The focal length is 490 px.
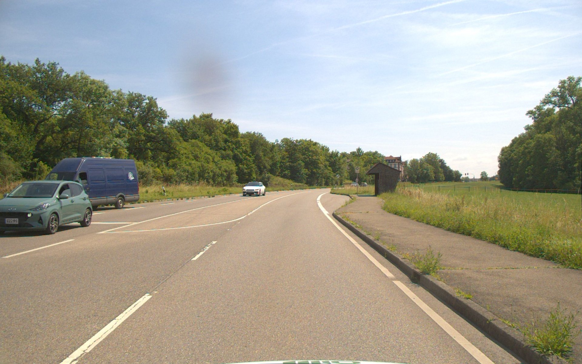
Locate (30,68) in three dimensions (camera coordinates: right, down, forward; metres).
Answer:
(-27.01, -10.70, 49.82)

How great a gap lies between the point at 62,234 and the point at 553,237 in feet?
41.9

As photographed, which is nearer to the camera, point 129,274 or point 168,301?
point 168,301

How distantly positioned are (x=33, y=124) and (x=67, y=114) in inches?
152

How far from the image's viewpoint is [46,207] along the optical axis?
1407 centimetres

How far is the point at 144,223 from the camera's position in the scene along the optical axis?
695 inches

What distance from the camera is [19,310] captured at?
574cm

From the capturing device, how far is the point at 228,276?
799cm

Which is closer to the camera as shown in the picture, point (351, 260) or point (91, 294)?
point (91, 294)

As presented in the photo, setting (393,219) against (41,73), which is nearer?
(393,219)

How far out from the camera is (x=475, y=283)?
6632 millimetres

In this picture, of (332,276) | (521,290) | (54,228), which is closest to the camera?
(521,290)

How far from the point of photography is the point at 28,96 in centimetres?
4359

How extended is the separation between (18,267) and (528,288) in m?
8.15

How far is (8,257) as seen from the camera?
9710 mm

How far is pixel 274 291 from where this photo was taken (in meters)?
6.74

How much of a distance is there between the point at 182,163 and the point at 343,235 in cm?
5559

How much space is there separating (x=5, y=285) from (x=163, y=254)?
3.44m

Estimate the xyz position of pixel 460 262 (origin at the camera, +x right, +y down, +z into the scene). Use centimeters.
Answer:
(274, 133, 813)

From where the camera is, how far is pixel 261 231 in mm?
15021

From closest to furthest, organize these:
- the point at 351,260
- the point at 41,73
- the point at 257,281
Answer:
the point at 257,281 < the point at 351,260 < the point at 41,73

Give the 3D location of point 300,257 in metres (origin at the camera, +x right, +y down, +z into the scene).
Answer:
(0.09, 1.52, 9.88)

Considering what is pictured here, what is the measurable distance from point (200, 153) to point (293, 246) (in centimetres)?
6256
